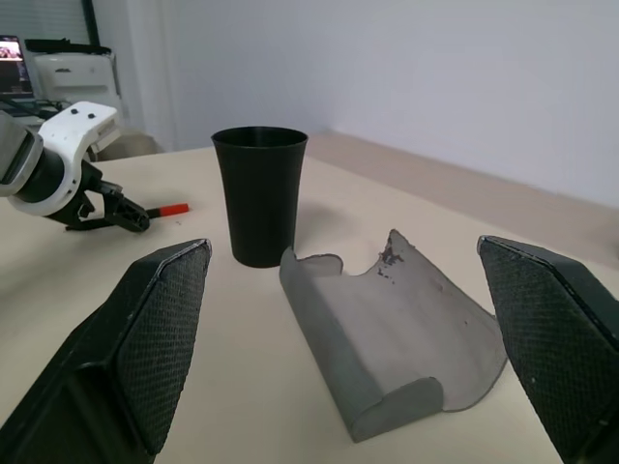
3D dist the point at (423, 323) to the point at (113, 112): 34 cm.
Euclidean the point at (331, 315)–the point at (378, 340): 5 cm.
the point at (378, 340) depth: 27 cm.
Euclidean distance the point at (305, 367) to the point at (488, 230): 30 cm.
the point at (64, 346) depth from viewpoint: 6 cm.
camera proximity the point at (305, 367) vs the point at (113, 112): The point at (305, 367).
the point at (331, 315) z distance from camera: 24 cm.
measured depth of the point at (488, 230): 44 cm.
